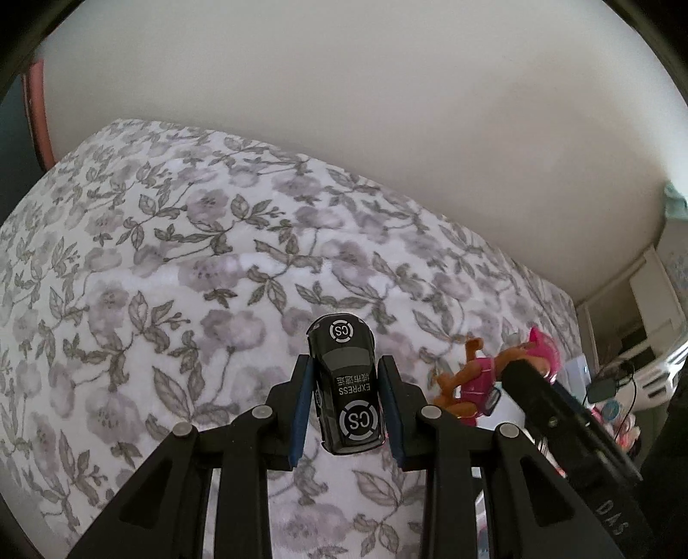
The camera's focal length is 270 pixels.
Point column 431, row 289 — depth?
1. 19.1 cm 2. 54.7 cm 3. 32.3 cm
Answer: 3
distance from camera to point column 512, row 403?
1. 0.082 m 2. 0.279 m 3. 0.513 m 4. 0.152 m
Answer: 2
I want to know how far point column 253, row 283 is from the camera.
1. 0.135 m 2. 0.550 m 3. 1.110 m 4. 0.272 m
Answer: 4
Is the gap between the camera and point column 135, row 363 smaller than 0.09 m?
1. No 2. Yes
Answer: 1
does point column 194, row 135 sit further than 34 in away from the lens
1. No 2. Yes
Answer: 1
